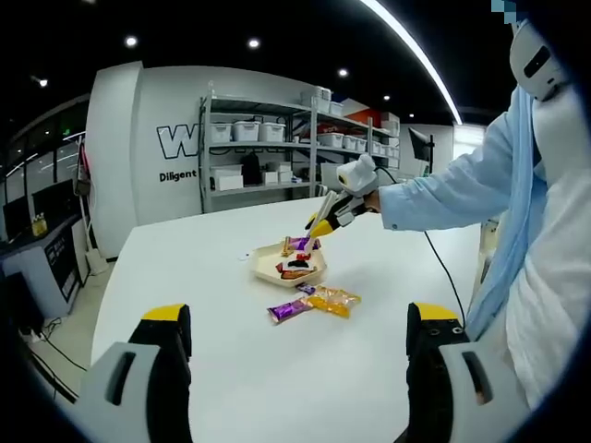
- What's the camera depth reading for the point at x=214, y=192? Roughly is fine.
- 82 inches
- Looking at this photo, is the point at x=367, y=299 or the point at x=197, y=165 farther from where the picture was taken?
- the point at x=197, y=165
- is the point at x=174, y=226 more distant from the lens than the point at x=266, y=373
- yes
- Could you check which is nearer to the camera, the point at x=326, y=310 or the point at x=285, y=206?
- the point at x=326, y=310
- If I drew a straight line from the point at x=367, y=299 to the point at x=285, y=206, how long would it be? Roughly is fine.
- 36 inches
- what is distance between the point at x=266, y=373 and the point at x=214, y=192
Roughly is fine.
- 84 inches
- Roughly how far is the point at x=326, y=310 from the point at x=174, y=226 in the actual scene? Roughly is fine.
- 33 inches
